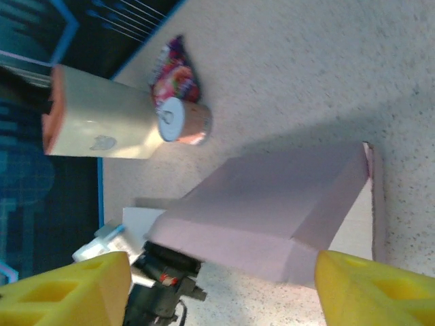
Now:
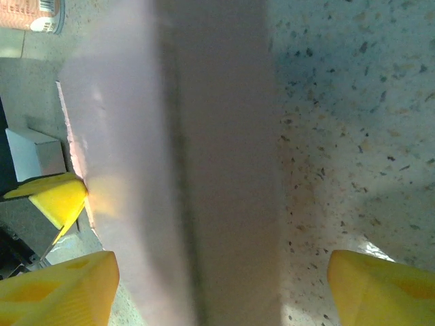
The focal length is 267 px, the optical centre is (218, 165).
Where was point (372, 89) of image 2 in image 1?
[398, 164]
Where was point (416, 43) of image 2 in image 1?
[410, 150]
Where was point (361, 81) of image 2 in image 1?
[394, 162]
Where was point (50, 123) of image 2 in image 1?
[170, 200]
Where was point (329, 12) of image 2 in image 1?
[378, 140]
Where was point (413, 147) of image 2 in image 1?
[418, 182]
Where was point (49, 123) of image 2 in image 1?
[170, 200]
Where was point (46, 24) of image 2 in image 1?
[199, 140]
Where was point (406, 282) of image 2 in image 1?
on the gripper
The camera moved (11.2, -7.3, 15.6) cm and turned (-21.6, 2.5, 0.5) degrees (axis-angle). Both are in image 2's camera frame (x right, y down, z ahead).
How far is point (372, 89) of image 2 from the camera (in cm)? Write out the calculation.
In image 1: (398, 164)
Lens distortion: small
Without the rotation = (398, 164) rotated by (21.6, -2.5, -0.5) degrees = (394, 58)
Disparity in y = 58 - 89 = -31 px
Pixels from centre = 58 - 165 = -107 px
Depth = (focal length · move down - pixels from centre · move ahead) / disparity = (267 · (-7.3) - (-107) · 15.6) / (-31) = (-1949.1 - (-1669.2)) / (-31) = -279.9 / (-31) = 9.0 cm
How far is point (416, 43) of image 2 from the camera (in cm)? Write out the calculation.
In image 1: (410, 150)
Lens distortion: small
Without the rotation = (410, 150) rotated by (21.6, -2.5, -0.5) degrees = (410, 42)
Disparity in x = 410 - 416 = -6 px, too small to triangulate
Estimated depth ≈ 7.8 cm
